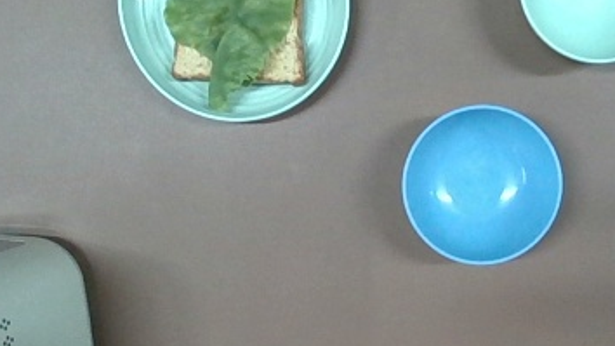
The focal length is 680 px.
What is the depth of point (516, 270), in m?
0.640
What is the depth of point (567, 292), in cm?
64.2
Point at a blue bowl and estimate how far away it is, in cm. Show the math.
Position in the image: (483, 169)
Edge pixels: (482, 105), (482, 265)
Size in pixels = 265 - 105 = 160 px
True size ≈ 13.7 cm
Depth = focal length · true size / size in pixels = 680 · 13.7 / 160 = 58.2 cm
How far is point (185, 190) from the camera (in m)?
0.628
